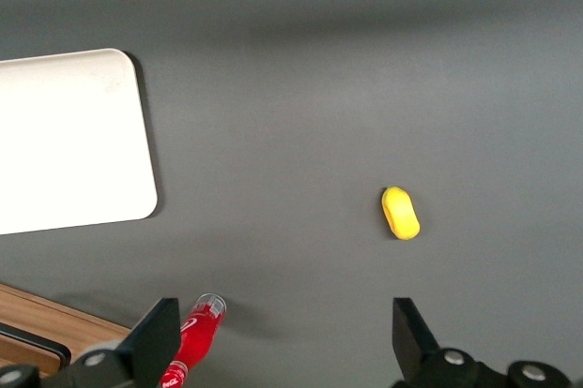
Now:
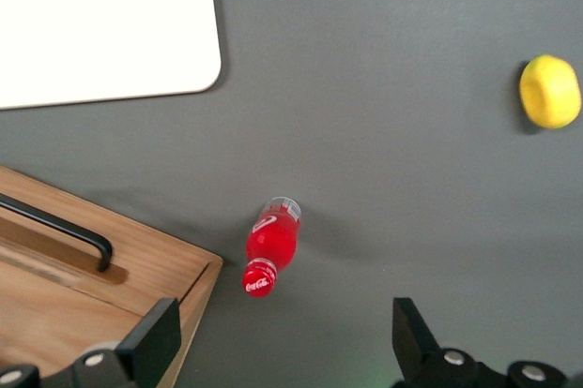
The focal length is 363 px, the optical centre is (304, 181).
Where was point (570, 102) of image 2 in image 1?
[410, 223]
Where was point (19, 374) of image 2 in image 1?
on the gripper
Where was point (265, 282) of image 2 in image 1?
[175, 381]
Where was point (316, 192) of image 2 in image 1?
[236, 288]
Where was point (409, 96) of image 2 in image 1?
[301, 215]
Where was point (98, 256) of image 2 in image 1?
[58, 358]
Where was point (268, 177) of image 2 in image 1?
[198, 279]
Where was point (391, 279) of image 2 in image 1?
[300, 353]
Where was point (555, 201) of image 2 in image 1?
[421, 287]
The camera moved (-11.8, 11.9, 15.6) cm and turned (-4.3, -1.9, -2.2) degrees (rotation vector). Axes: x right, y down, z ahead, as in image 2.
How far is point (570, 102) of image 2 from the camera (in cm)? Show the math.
In image 1: (410, 223)
Lens distortion: small
Without the rotation = (410, 223) rotated by (4.3, 1.9, 2.2) degrees = (421, 200)
Parallax in x = 421 - 570 = -149 px
Pixels from centre = 421 - 304 = 117 px
Depth = (focal length · move right - pixels from centre · move ahead) / parallax = (363 · (-11.8) - 117 · 15.6) / (-149) = (-4283.4 - 1825.2) / (-149) = -6108.6 / (-149) = 41.0 cm
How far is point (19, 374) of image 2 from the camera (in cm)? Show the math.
In image 1: it moves with the camera, so can't triangulate
Depth by eye ≈ 9.3 cm
